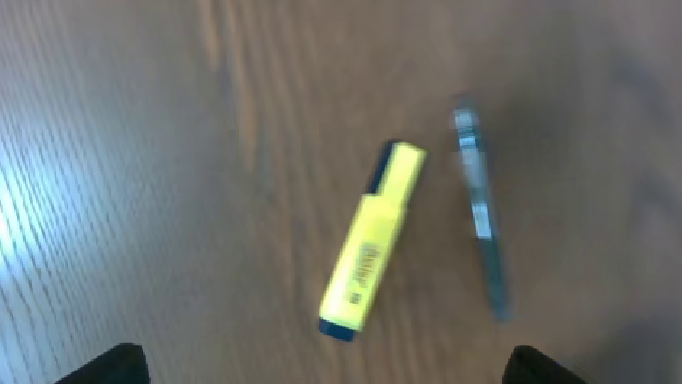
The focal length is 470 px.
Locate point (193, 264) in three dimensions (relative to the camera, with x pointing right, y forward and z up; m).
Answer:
(-0.081, 0.255, -0.040)

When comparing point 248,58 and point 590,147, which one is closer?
point 248,58

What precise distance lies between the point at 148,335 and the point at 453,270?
18.2cm

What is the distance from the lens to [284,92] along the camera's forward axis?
0.26 m

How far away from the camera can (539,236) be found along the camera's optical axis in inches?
12.02

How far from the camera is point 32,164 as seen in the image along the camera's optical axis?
23.4 centimetres

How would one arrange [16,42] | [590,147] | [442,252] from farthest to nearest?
1. [590,147]
2. [442,252]
3. [16,42]

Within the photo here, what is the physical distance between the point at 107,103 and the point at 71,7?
5.1 cm

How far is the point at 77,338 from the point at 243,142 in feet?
0.45

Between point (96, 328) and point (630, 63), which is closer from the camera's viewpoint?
point (96, 328)

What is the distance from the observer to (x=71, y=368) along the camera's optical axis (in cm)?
24.1

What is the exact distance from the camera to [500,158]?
29.7cm

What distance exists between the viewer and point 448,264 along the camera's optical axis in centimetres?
29.0

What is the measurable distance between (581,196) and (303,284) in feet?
0.62

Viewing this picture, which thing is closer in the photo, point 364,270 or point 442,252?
point 364,270

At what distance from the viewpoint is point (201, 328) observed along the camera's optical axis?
0.842ft

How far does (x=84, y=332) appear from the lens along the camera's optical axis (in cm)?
24.2

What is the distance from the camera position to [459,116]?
0.951 ft

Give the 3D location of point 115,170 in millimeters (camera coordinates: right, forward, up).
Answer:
(-120, 244, 11)

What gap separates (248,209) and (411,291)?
0.11m

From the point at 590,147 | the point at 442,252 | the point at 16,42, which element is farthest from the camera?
the point at 590,147

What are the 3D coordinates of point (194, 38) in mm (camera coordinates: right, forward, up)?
(-79, 252, 82)

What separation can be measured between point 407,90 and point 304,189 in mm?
85
